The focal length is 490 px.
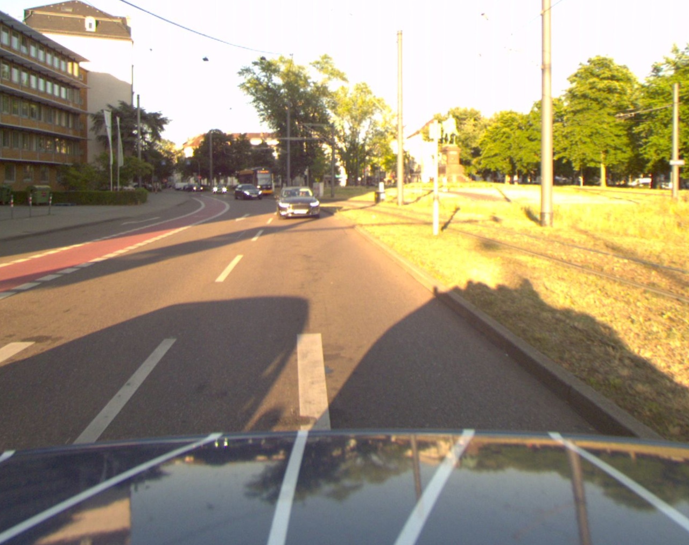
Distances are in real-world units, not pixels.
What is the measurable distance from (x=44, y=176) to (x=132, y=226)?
37487 millimetres

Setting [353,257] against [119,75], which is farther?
[119,75]

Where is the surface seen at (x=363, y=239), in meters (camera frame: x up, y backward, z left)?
(0.97, -14.14, -0.48)

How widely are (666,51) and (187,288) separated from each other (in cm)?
6100

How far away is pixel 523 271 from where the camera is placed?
8.95 metres

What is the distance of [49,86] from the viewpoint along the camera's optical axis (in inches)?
2008

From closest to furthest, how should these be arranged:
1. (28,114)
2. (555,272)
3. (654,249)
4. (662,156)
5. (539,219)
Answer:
(555,272), (654,249), (539,219), (28,114), (662,156)

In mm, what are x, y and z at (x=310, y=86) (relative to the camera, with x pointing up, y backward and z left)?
(26356, -66245, 4996)

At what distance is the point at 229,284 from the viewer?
8.31 m

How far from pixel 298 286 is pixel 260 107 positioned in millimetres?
62885

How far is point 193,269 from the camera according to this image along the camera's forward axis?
9707 millimetres

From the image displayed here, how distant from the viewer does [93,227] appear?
2057cm

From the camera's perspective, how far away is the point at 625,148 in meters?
58.8

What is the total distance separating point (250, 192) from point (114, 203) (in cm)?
1398

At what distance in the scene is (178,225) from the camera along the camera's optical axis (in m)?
20.4

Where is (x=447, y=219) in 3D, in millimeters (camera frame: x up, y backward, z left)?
(2331, -21354, -4321)

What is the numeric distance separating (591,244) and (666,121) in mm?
50085

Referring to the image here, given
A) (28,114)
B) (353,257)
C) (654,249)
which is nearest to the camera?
(353,257)

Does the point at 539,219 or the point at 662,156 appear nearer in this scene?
the point at 539,219

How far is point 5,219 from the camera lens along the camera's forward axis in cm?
2067

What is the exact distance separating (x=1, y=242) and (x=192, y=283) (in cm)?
1017

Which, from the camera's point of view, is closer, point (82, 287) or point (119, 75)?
point (82, 287)

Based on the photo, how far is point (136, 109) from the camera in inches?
2139
